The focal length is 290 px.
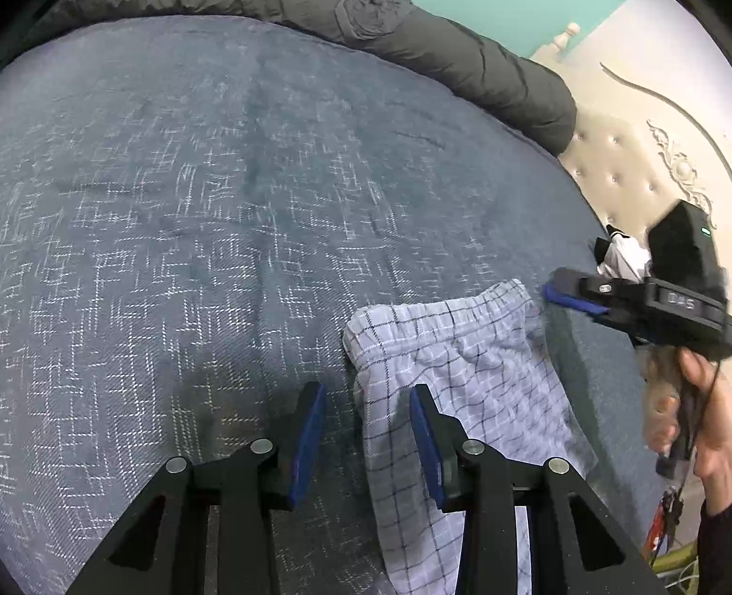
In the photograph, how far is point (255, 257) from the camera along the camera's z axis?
150mm

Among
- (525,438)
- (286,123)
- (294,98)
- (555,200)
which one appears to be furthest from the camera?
(555,200)

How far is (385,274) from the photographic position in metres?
0.19

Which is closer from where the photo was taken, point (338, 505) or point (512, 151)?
point (338, 505)

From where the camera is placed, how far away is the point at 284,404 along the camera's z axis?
0.12 metres

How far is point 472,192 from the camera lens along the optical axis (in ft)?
1.07

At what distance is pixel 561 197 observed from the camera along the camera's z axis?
0.61m

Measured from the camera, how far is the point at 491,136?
54.5 centimetres

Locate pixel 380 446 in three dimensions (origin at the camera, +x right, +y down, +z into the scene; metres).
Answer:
(0.007, 0.066, 0.119)

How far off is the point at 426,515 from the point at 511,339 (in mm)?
136

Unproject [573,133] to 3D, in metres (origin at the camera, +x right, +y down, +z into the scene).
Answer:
(0.714, -0.578, 0.708)

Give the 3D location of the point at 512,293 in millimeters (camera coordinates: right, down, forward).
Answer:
(115, -4, 211)

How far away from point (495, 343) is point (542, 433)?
98mm

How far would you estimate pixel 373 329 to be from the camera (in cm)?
13.3

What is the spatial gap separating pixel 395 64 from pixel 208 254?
2.090 feet

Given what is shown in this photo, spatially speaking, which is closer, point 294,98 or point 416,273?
point 416,273

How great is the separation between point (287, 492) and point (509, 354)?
0.592 feet

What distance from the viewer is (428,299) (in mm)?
198

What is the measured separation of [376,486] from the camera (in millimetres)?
113

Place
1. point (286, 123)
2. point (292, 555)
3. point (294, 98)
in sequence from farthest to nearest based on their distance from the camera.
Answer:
point (294, 98), point (286, 123), point (292, 555)

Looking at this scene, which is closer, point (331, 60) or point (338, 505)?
point (338, 505)

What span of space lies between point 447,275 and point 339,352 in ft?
0.38

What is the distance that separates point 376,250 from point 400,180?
10.1 cm
